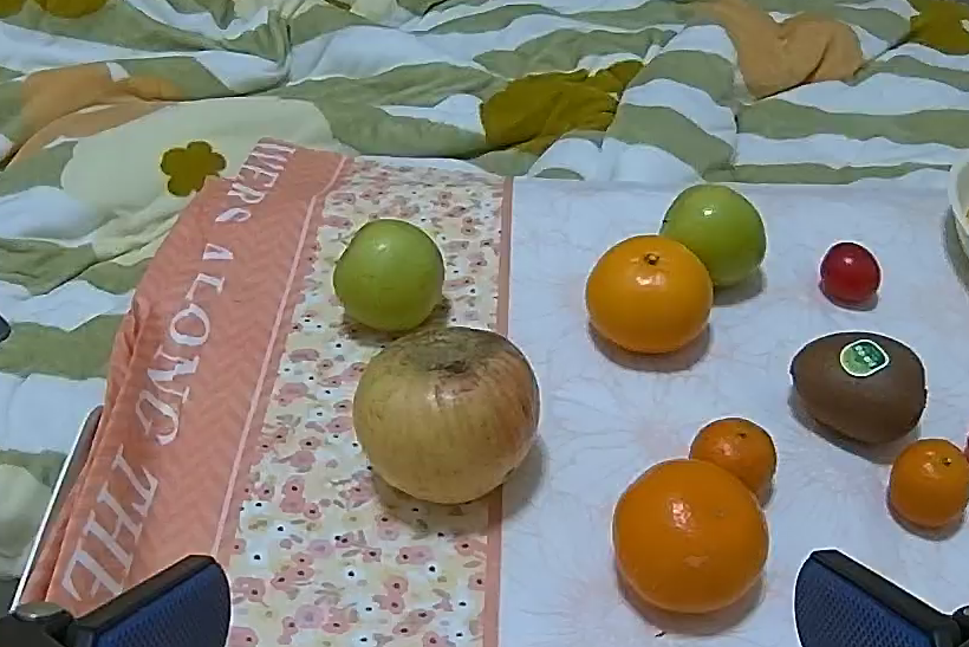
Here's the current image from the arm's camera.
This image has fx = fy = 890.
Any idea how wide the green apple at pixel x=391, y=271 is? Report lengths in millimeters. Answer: Around 50 mm across.
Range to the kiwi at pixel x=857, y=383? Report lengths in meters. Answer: About 0.362 m.
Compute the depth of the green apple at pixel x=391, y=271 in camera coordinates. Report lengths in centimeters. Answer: Its depth is about 40.8 cm.
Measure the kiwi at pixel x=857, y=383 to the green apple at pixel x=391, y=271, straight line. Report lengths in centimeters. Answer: About 21.5 cm, straight-line.
